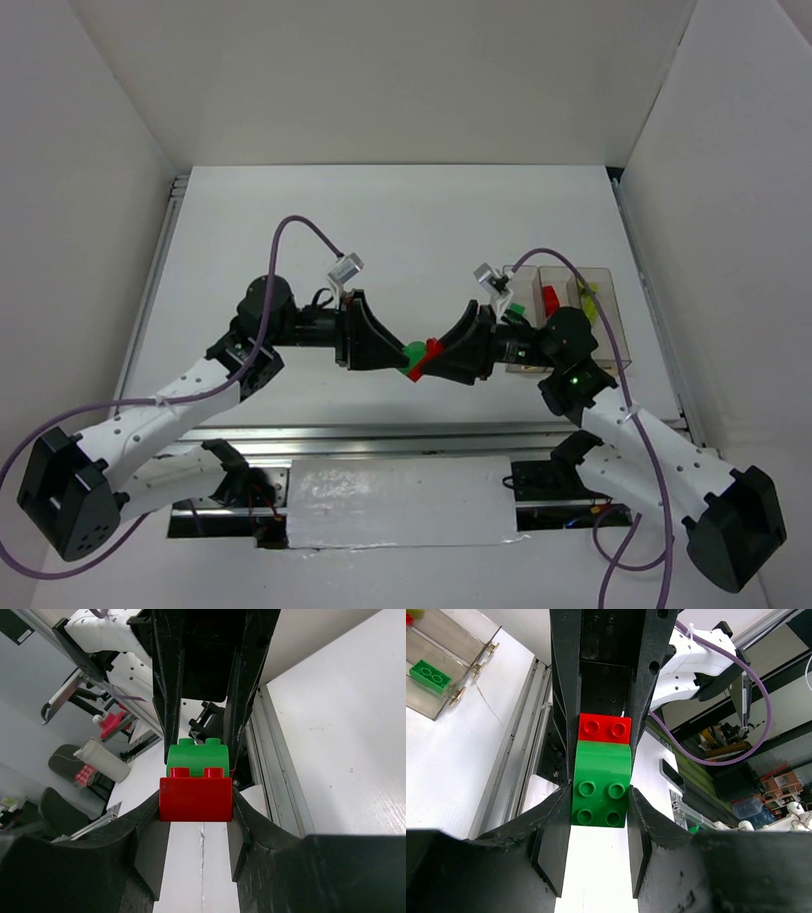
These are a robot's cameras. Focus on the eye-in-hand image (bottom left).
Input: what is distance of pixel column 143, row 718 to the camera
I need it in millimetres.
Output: About 809 mm
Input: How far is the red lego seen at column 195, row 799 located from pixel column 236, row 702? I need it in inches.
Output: About 2.8 in
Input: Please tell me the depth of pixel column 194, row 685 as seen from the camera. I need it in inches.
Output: About 7.9 in
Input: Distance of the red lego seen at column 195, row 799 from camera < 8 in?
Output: Yes
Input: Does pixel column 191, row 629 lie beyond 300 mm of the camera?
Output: No
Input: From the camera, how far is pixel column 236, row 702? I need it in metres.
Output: About 0.154 m
